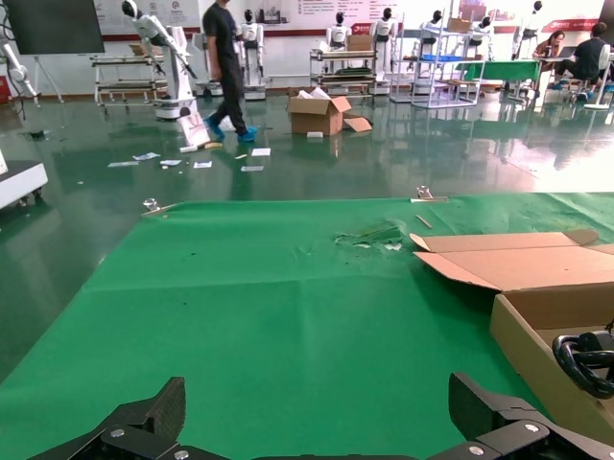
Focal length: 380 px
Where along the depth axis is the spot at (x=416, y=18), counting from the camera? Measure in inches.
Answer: about 198.6 inches
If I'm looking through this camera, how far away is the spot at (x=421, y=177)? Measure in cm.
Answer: about 294.6 centimeters
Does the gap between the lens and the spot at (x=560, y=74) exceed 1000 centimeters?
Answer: no
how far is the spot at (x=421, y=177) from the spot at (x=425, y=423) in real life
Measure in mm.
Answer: about 2795 millimeters
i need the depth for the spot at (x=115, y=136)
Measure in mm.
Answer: about 4017 millimeters
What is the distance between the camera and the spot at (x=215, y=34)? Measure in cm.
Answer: about 317.5 centimeters
